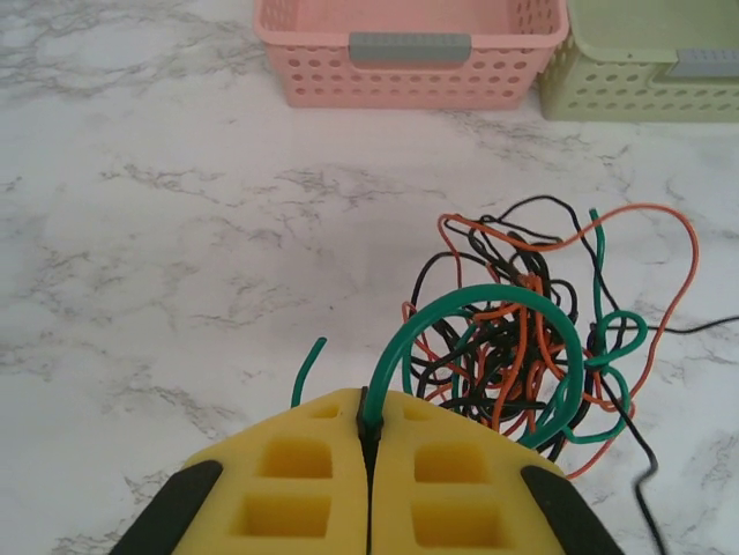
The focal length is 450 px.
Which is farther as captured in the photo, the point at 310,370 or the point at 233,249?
the point at 233,249

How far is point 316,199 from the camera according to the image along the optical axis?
0.347 meters

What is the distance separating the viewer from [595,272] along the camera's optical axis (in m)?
0.321

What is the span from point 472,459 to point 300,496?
1.10 inches

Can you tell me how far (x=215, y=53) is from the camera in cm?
39.4

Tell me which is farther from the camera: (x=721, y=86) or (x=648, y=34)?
(x=648, y=34)

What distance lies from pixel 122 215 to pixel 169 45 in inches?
6.62

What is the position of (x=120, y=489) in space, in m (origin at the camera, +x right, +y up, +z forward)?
(-0.155, -0.134, 0.280)

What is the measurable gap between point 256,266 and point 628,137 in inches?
12.40

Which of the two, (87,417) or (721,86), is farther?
(721,86)

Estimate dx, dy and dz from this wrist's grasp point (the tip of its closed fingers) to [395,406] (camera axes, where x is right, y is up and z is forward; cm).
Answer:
(0.4, 0.6, -1.3)

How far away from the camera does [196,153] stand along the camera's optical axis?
36.0cm

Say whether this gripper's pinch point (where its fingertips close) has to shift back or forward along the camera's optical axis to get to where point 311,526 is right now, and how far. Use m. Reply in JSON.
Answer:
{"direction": "back", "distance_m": 0.036}

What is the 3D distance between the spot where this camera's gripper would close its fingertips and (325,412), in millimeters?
17

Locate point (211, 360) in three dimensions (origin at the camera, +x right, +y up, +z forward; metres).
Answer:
(-0.106, -0.057, 0.306)

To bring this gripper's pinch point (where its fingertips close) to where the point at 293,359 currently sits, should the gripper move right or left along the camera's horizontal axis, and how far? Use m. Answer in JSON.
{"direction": "left", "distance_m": 0.051}

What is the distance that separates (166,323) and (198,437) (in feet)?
0.269

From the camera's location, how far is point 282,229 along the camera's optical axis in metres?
0.338

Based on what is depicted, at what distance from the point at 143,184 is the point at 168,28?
162mm

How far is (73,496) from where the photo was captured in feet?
0.915

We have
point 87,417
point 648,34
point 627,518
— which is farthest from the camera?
point 648,34

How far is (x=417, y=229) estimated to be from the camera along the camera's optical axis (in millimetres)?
338

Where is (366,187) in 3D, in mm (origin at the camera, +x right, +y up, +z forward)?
(-1, 69, 350)

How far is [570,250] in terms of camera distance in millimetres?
332

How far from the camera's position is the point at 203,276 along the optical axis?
326mm

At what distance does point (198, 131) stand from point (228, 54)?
0.268ft

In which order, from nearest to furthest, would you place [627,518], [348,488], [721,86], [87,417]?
[348,488] → [627,518] → [87,417] → [721,86]
